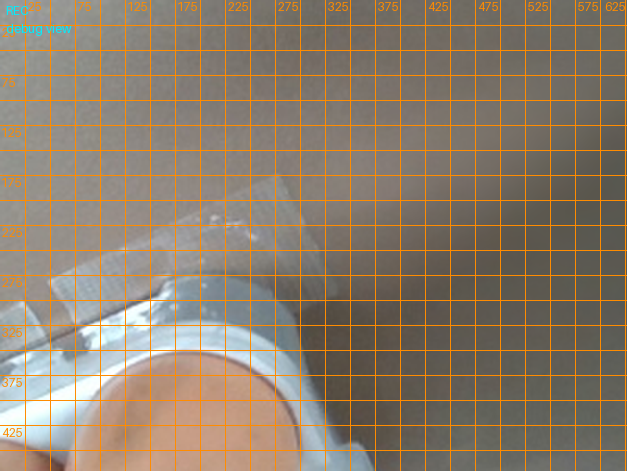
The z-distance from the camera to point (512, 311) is 197 millimeters.
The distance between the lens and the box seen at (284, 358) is 167 millimeters.
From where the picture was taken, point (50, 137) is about 181 millimeters away.
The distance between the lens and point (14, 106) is 179 millimeters.
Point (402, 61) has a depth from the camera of 179 millimeters.
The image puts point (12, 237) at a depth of 187 millimeters.
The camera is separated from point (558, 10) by 177 millimeters.
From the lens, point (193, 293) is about 181 millimeters away.
